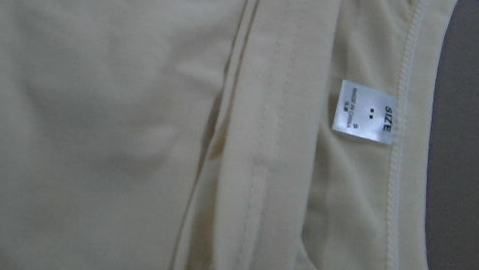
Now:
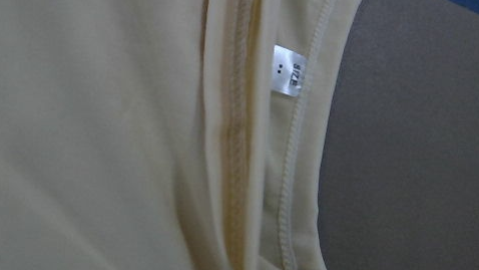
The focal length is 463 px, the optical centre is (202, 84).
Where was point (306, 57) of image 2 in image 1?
[396, 98]
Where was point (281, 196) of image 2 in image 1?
[386, 259]
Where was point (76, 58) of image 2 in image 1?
[153, 119]
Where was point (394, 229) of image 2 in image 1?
out of view
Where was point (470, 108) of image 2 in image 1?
out of view
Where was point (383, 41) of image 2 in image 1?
[471, 72]
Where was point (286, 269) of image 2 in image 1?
out of view
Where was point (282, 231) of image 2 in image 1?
out of view
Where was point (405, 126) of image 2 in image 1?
out of view
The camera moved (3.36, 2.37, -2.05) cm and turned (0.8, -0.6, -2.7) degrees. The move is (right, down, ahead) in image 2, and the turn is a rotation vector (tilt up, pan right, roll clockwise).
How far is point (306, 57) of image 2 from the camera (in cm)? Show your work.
Match in image 1: (396, 98)
Lens distortion: small
With the camera's turn undone = (396, 98) rotated by (-0.8, 0.6, 2.7) degrees = (401, 114)
Parallax in x = 401 - 306 = 95 px
Pixels from centre = 401 - 202 = 199 px
Depth = (focal length * move right - pixels from centre * move ahead) / parallax = (463 * 3.36 - 199 * (-2.05)) / 95 = (1555.68 - (-407.95)) / 95 = 1963.63 / 95 = 20.7 cm
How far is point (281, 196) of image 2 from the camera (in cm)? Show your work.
Match in image 1: (386, 259)
Lens distortion: small
With the camera's turn undone = (386, 259) rotated by (-0.8, 0.6, 2.7) degrees = (384, 276)
Parallax in x = 384 - 281 = 103 px
Pixels from centre = 384 - 202 = 182 px
Depth = (focal length * move right - pixels from centre * move ahead) / parallax = (463 * 3.36 - 182 * (-2.05)) / 103 = (1555.68 - (-373.1)) / 103 = 1928.78 / 103 = 18.7 cm
